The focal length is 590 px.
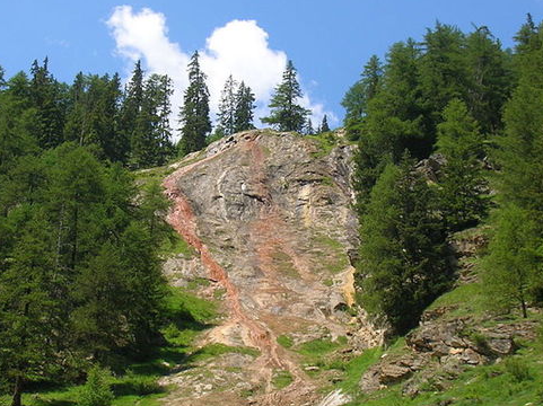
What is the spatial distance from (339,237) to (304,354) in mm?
25659

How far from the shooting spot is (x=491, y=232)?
3985 cm

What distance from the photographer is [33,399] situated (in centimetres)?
3651

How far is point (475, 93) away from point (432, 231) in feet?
106

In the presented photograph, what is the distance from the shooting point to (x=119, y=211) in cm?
5373

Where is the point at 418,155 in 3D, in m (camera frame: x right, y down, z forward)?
(15.98, -5.24, 64.89)

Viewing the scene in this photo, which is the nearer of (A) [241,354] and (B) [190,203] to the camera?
(A) [241,354]

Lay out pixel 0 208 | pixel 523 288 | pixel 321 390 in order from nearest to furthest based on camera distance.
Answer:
pixel 523 288
pixel 321 390
pixel 0 208

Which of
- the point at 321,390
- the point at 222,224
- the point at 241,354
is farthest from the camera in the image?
the point at 222,224

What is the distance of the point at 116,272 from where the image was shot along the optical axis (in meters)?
42.6

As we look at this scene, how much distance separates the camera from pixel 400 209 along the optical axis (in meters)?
42.3

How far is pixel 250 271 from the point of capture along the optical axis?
6508cm

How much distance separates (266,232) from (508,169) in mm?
35810

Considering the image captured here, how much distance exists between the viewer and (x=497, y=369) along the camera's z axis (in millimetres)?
27478

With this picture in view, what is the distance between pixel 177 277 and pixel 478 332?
38.0 m

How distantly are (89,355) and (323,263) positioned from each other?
30411 millimetres

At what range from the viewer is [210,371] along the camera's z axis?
42895mm

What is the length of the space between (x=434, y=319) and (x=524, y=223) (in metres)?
8.14

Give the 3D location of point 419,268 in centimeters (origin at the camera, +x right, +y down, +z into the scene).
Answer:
(986, 439, 4007)

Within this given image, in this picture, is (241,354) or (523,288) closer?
(523,288)

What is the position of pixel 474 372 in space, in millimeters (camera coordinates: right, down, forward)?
(9568, 7991, 28562)

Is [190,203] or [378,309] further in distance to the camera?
[190,203]

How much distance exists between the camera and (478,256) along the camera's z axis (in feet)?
139
